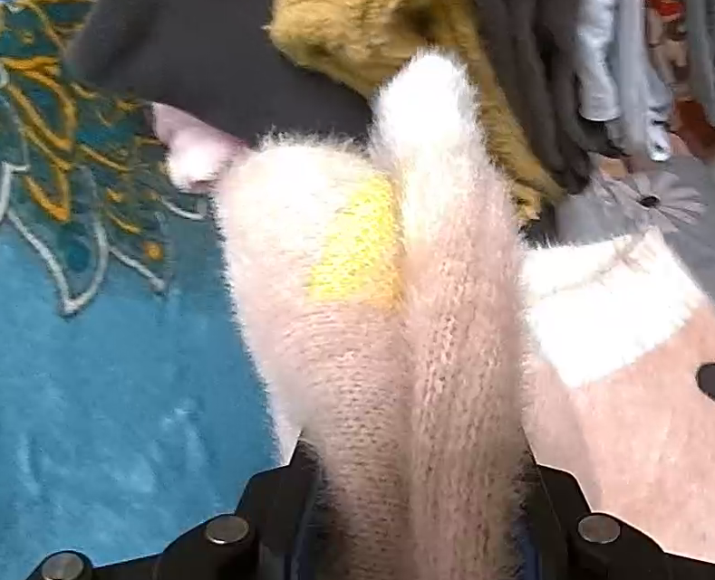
Locate a fuzzy pink sweater and estimate the distance from the camera (mm). Answer N/A if you can't see it.

[396, 328], 101 mm

Depth reading at point [557, 112]? Tell me briefly.

The scene depth at point [557, 112] is 232 mm.

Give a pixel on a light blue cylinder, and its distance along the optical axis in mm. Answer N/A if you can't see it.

N/A

